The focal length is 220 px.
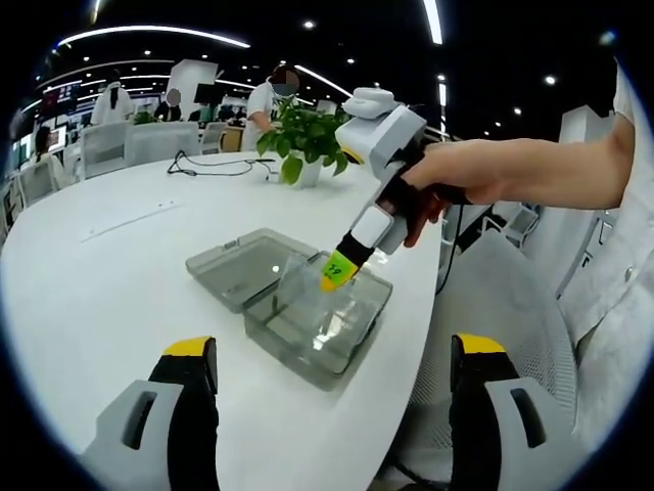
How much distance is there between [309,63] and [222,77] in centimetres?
217.4

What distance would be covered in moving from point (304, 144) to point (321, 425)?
2.204 feet

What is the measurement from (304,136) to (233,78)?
17.691ft

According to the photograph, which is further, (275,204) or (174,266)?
(275,204)

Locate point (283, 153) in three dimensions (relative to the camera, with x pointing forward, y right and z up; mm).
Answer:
(634, -154, 289)

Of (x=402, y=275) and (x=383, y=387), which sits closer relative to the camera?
(x=383, y=387)

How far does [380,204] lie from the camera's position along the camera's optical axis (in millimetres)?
161

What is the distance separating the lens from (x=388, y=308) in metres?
0.30

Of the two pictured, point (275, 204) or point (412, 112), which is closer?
point (412, 112)

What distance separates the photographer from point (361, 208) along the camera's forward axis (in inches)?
26.83

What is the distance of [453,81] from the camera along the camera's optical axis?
2.82m

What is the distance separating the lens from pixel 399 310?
301 mm

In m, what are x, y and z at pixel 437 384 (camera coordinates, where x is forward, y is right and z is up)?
(0.187, 0.122, -0.161)

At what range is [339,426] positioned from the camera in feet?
0.47

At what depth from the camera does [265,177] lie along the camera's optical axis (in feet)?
2.45

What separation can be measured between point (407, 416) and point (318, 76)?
5948 mm

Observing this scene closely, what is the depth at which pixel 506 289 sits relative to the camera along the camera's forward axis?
224mm
